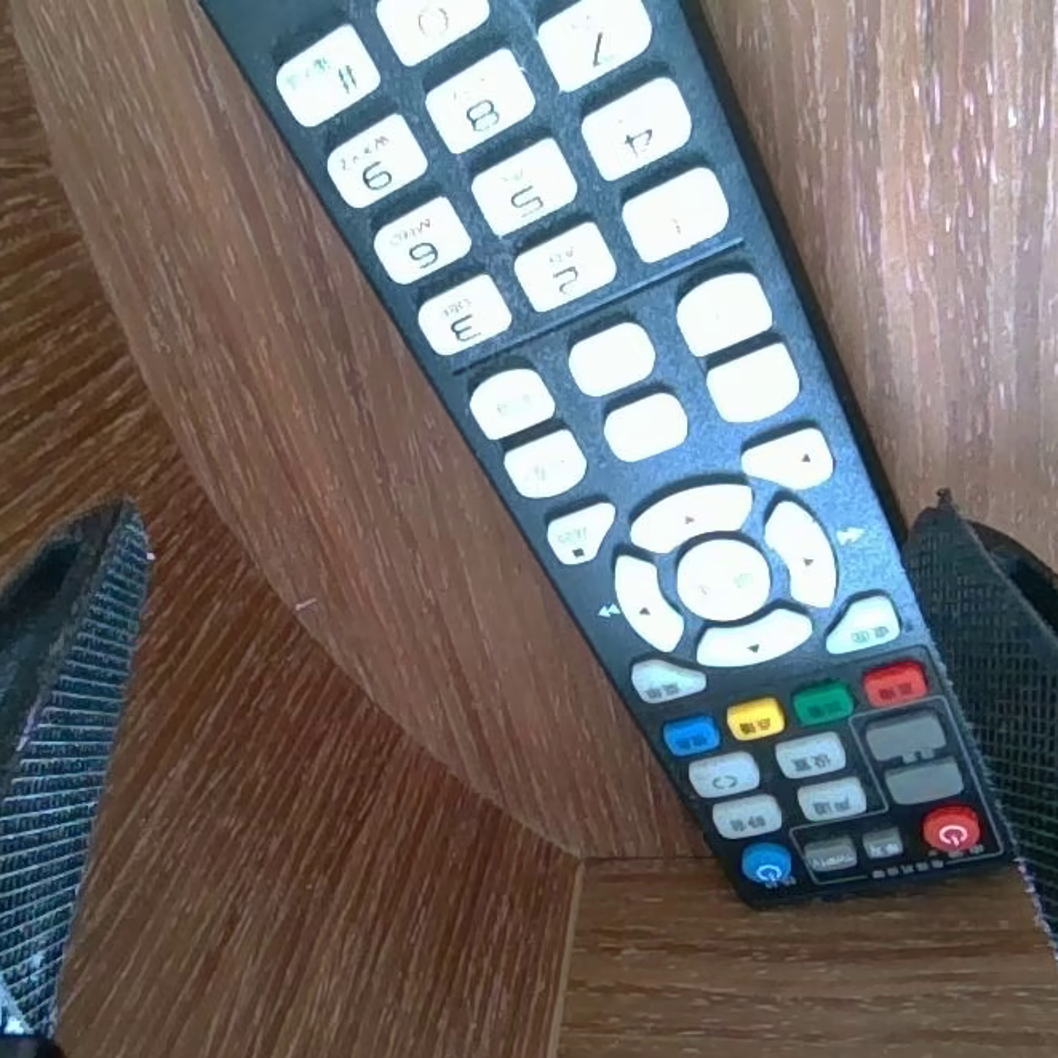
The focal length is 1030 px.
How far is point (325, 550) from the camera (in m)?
0.186
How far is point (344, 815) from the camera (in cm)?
18.4
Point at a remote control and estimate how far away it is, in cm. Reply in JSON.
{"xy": [513, 138], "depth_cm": 11.9}
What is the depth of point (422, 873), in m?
0.189
